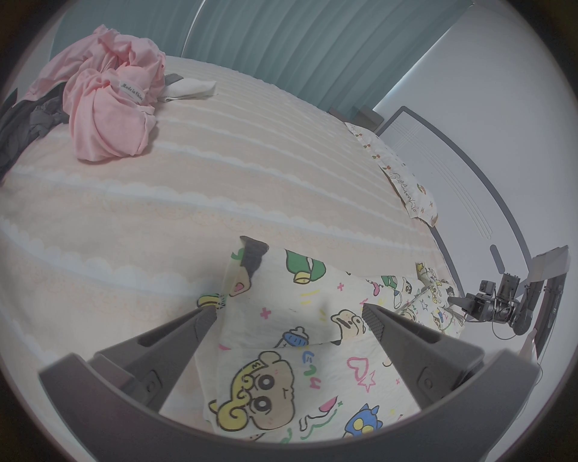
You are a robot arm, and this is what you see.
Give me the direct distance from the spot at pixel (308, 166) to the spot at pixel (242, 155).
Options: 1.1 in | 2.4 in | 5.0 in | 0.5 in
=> 5.0 in
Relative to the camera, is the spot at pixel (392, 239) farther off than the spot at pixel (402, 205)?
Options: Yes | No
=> No
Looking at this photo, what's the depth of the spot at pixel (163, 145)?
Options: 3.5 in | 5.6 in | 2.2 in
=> 5.6 in
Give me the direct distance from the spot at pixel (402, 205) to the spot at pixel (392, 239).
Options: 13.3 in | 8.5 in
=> 13.3 in
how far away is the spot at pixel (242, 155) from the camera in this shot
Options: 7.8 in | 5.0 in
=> 7.8 in
